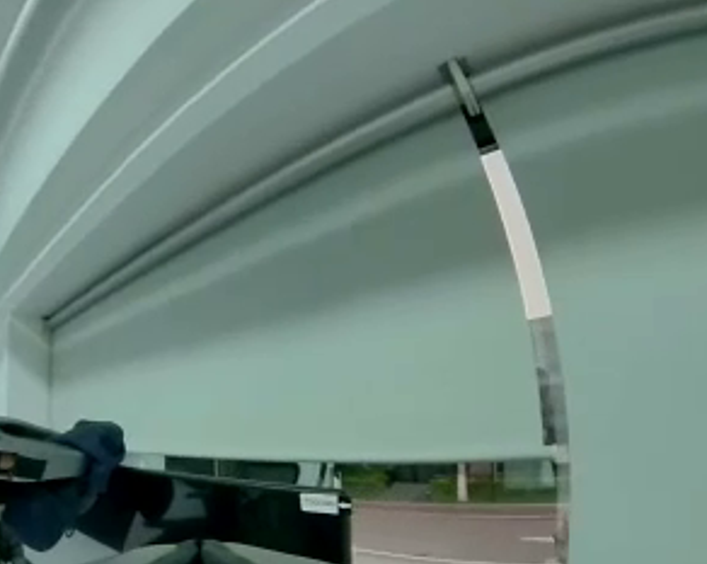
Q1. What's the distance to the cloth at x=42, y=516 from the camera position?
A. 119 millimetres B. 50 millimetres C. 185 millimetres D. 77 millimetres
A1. C

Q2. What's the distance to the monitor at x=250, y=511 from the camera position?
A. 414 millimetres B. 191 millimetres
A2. B

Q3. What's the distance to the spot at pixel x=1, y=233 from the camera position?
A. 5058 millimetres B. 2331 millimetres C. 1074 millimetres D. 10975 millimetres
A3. C

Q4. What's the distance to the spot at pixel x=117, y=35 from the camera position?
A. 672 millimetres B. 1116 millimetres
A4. A

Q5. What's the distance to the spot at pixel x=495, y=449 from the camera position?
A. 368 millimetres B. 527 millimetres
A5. B

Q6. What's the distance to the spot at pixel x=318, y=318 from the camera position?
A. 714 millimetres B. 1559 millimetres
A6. A

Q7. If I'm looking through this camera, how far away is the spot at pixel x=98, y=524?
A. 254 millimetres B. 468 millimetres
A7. A

